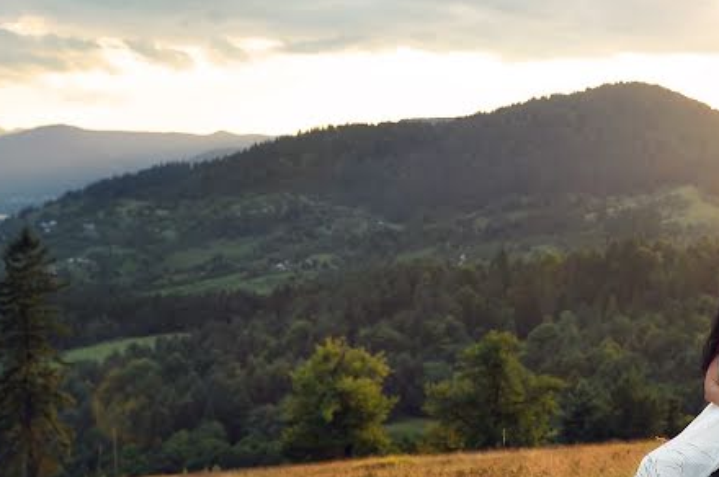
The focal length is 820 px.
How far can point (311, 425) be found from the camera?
50.5m

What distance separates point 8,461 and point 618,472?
3824 cm

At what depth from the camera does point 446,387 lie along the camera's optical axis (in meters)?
53.1

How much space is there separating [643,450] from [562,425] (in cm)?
4491

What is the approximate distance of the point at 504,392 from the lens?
171ft

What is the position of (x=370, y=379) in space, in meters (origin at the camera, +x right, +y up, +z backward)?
(0.84, -8.65, -50.39)

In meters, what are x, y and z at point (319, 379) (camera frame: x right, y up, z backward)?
(-2.16, -8.51, -50.14)

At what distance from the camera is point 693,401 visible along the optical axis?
6481cm

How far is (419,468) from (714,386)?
14.1 metres

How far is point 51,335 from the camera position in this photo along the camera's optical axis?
43.6 meters

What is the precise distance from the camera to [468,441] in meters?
53.3

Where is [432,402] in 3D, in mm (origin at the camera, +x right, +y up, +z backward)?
(4944, -10902, -53997)

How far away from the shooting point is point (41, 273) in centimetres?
4334

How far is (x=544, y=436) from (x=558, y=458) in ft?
129

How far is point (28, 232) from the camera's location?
46039mm

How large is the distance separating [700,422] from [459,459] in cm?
1748

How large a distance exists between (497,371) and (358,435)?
979 cm

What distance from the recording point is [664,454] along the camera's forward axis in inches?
232
